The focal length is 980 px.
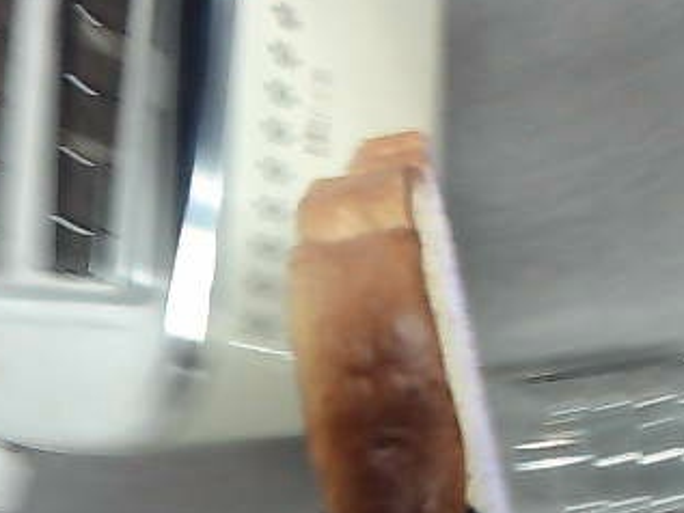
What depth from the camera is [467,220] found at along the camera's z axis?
1.513ft

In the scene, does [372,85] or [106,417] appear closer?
[106,417]

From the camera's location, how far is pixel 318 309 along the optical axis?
0.359ft

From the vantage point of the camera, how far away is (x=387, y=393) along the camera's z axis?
0.107m

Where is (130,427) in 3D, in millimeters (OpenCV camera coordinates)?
(-67, 55, 313)

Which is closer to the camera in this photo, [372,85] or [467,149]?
[372,85]

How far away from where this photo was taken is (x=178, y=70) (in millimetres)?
320

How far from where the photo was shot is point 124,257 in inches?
12.43

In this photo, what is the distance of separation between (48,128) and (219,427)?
121 millimetres

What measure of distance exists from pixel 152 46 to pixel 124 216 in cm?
5.6

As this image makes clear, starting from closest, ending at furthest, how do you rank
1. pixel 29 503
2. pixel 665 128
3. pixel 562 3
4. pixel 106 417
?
pixel 106 417
pixel 665 128
pixel 562 3
pixel 29 503

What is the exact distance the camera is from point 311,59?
0.359 metres

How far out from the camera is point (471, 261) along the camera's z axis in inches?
18.04

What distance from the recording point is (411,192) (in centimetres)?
12.8

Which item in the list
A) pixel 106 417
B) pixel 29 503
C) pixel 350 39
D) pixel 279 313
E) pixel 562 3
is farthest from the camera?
pixel 29 503

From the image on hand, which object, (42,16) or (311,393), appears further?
(42,16)

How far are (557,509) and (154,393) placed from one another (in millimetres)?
204

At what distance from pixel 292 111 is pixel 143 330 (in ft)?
0.311

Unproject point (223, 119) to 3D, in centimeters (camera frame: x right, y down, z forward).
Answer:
(-3.8, -4.3, 31.8)

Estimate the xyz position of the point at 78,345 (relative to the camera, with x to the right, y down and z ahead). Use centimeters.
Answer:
(-8.5, 2.9, 32.1)

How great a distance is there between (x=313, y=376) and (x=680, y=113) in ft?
1.155

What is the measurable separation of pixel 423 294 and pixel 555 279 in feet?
1.111

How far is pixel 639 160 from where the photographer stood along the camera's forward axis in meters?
0.425
